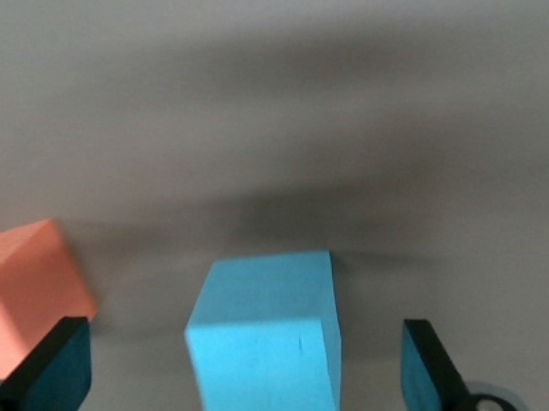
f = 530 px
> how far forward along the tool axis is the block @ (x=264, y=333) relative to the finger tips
2.3 in
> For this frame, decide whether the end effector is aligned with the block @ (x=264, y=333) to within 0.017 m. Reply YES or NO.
NO
